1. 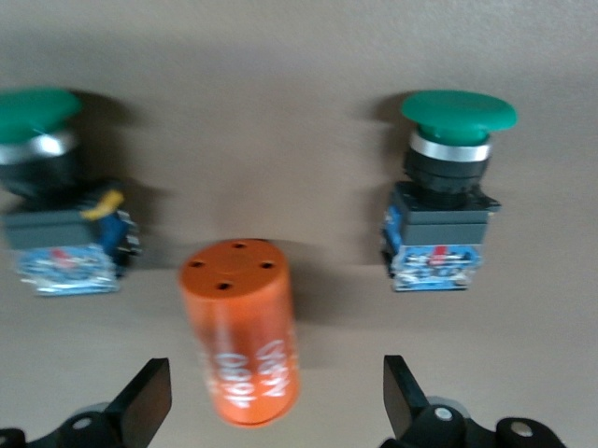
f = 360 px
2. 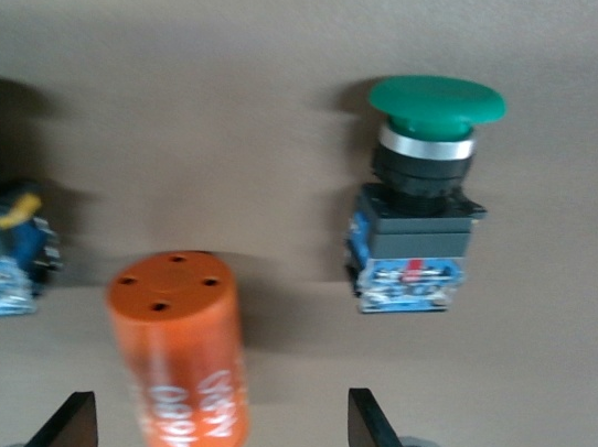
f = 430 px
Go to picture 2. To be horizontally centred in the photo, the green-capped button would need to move left.
